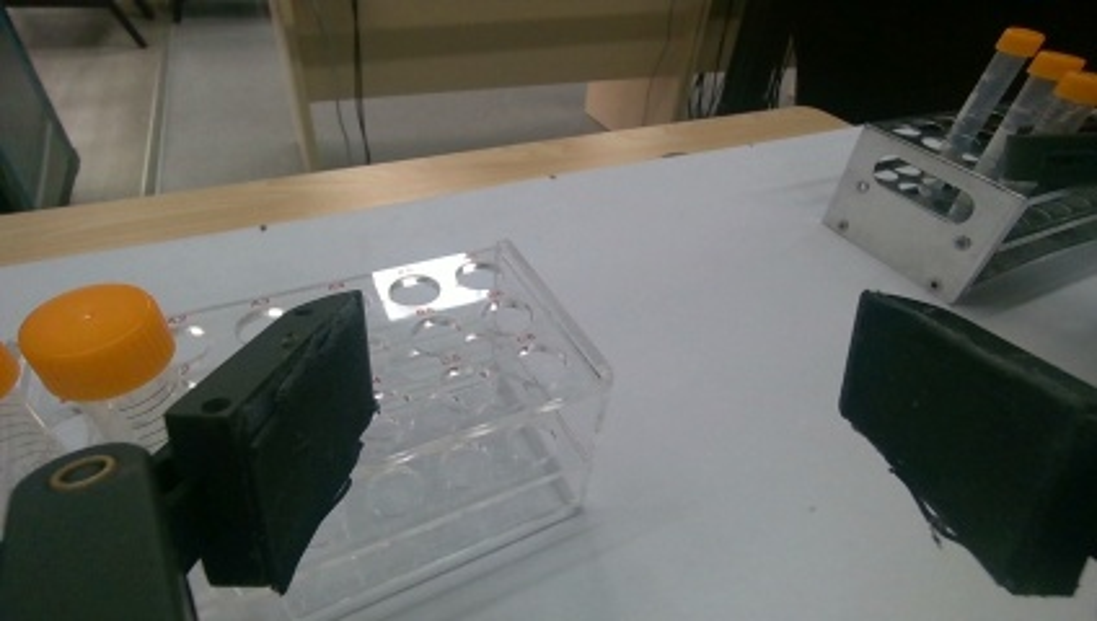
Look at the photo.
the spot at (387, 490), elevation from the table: 40 millimeters
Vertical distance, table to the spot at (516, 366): 70 millimeters
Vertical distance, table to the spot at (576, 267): 0 millimeters
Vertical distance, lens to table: 193 millimeters
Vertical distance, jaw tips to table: 121 millimeters
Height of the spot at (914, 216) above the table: 37 millimeters
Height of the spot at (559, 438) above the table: 38 millimeters
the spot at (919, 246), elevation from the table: 23 millimeters
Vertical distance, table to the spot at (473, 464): 36 millimeters
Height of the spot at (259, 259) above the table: 0 millimeters
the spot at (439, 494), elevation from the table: 29 millimeters
